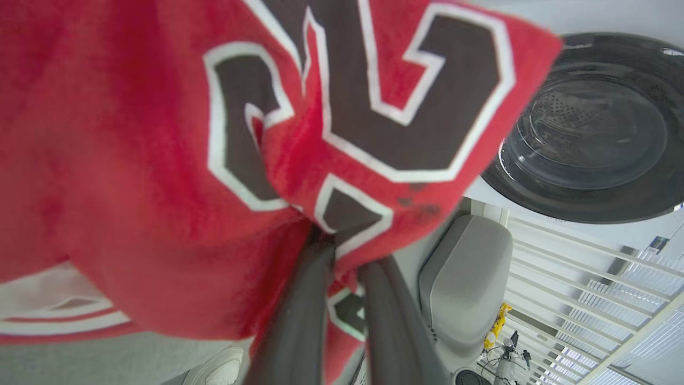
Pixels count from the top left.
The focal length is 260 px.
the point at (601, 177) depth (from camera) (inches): 25.5
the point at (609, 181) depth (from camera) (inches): 24.9
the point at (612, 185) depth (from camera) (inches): 24.7
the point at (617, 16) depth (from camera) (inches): 17.5
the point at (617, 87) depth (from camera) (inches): 19.7
